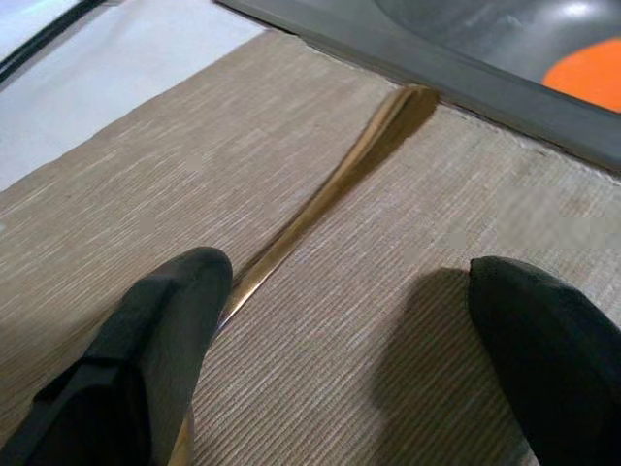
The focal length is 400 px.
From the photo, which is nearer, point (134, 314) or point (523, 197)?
point (134, 314)

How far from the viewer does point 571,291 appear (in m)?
0.07

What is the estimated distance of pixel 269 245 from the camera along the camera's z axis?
12.1 centimetres

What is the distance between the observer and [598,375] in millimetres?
58

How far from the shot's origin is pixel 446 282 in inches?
4.25

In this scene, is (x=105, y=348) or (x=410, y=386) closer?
(x=105, y=348)

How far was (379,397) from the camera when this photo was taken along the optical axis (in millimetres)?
94

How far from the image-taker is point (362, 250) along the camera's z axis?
0.382ft

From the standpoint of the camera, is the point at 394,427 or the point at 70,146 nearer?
the point at 394,427

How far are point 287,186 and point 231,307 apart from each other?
46mm

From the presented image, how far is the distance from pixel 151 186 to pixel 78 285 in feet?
0.14

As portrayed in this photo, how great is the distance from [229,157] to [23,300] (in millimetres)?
81

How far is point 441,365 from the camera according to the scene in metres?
0.10

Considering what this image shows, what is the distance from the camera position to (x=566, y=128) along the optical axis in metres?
0.13

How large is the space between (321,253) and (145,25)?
0.585ft

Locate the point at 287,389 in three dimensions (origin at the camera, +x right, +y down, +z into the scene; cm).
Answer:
(-0.7, 3.8, 9.7)

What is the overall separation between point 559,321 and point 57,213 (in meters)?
0.16

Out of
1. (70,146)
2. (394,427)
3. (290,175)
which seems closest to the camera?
(394,427)

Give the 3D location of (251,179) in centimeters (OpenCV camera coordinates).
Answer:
(-2.2, -2.0, 13.8)

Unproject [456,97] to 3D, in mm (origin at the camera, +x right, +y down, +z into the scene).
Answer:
(54, -54, 149)

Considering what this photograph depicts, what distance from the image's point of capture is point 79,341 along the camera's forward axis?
11.1 centimetres

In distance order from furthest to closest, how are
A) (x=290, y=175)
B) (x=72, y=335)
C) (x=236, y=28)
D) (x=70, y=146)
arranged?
(x=236, y=28) > (x=70, y=146) > (x=290, y=175) > (x=72, y=335)

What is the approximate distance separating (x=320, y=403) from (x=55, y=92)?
19.0 cm
